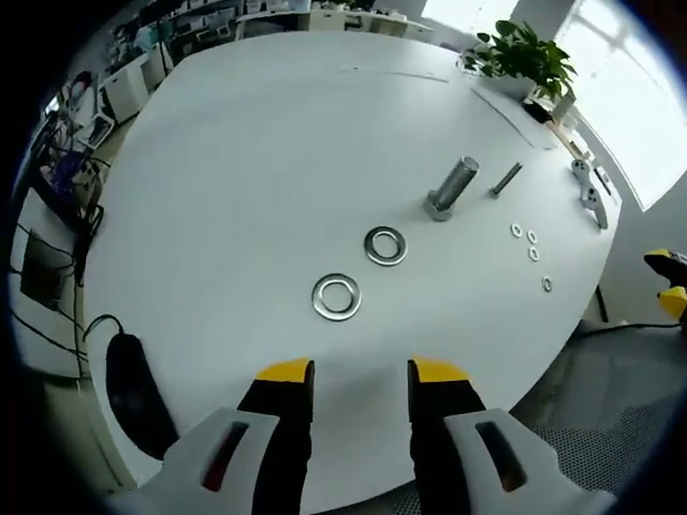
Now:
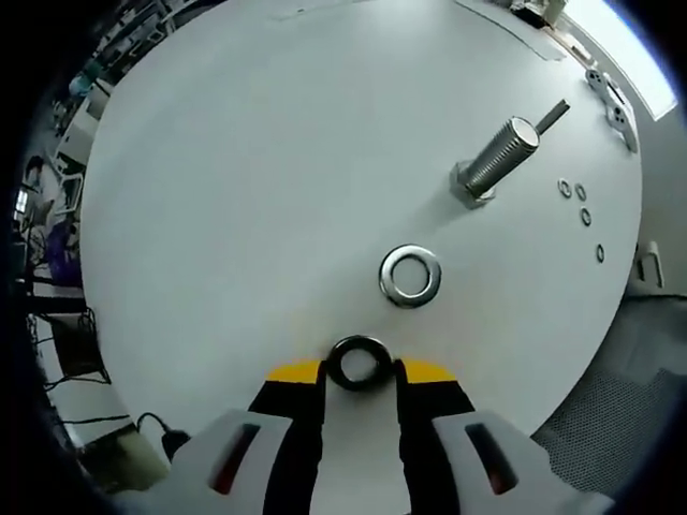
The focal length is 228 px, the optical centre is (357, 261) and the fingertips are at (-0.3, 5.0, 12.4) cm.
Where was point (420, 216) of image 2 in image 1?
[396, 213]
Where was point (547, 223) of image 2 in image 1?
[496, 247]
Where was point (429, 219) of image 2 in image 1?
[404, 217]
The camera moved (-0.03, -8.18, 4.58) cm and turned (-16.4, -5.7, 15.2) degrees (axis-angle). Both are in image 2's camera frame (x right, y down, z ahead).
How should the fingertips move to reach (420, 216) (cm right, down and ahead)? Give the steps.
Match in image 1: (396, 213)
Lens distortion: small
Corrected for the turn = (396, 213) rotated by (16.4, 5.7, -15.2) degrees = (400, 124)
Disparity in y = 124 - 216 = -92 px
Pixels from centre = 124 - 261 = -137 px
Depth = (focal length × move down - pixels from centre × move ahead) / disparity = (228 × (-8.18) - (-137) × 4.58) / (-92) = (-1865.04 - (-627.46)) / (-92) = -1237.58 / (-92) = 13.5 cm
Right of the camera ≈ 3.9 cm
Down from the camera ≈ -2.8 cm
Offset = (right, down, depth) - fingertips = (3.9, -2.8, 13.5) - (-0.3, 5.0, 12.4) = (4.2, -7.8, 1.1) cm
Between the fingers? no
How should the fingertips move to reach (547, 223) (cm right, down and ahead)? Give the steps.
Match in image 1: (496, 247)
Lens distortion: large, but it mostly cancels out here
Corrected for the turn = (496, 247) rotated by (16.4, 5.7, -15.2) degrees = (524, 129)
Disparity in y = 129 - 223 = -94 px
Pixels from centre = 129 - 261 = -132 px
Depth = (focal length × move down - pixels from centre × move ahead) / disparity = (228 × (-8.18) - (-132) × 4.58) / (-94) = (-1865.04 - (-604.56)) / (-94) = -1260.48 / (-94) = 13.4 cm
Right of the camera ≈ 15.3 cm
Down from the camera ≈ -3.0 cm
Offset = (right, down, depth) - fingertips = (15.3, -3.0, 13.4) - (-0.3, 5.0, 12.4) = (15.6, -8.0, 1.0) cm
Between the fingers? no
